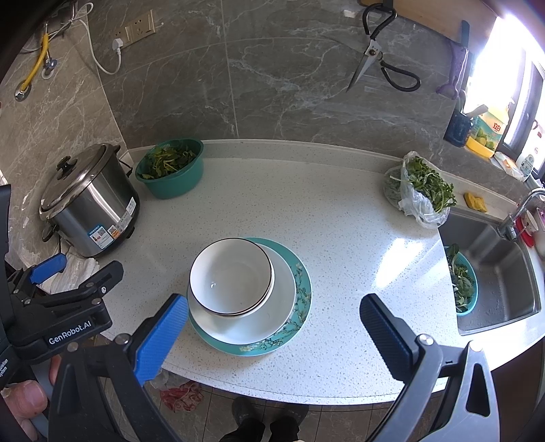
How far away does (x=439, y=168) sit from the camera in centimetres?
47.9

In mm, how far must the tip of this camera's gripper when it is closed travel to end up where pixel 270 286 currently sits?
139

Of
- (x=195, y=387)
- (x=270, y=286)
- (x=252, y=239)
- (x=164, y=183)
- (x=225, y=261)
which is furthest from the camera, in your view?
(x=195, y=387)

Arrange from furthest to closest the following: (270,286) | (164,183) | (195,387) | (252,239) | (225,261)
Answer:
1. (195,387)
2. (164,183)
3. (252,239)
4. (225,261)
5. (270,286)

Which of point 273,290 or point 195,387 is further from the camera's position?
point 195,387

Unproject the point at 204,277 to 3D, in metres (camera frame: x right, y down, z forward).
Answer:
(-0.099, 0.065, 0.286)

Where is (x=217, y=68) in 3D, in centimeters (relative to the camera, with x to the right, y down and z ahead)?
(-13.5, -40.5, 38.0)

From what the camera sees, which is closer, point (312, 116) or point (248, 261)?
point (248, 261)

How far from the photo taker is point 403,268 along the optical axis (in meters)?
0.375

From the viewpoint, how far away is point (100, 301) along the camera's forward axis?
0.099 m

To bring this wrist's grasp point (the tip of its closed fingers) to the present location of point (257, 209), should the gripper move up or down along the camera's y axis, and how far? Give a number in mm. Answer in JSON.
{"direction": "up", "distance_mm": 91}

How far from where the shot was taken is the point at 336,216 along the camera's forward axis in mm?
458

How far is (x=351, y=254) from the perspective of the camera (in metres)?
0.403

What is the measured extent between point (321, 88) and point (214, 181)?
0.370 meters

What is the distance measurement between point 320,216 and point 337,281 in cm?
15.6

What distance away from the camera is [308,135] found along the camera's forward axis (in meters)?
0.514

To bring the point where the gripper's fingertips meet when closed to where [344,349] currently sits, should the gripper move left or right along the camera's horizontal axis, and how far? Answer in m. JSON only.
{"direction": "right", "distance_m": 0.119}

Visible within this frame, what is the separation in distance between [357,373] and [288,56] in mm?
647

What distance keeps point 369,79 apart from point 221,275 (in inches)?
20.45

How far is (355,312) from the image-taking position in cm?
33.4

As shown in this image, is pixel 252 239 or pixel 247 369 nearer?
pixel 247 369

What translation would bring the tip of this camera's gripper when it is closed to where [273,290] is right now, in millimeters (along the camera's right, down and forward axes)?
(-1, 43, 154)

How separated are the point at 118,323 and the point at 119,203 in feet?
0.864

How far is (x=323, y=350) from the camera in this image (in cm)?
30.0

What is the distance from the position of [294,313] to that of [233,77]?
530 millimetres

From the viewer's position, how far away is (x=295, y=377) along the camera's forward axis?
276 mm

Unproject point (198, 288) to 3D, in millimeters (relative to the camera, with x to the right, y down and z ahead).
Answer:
(-104, 78, 272)
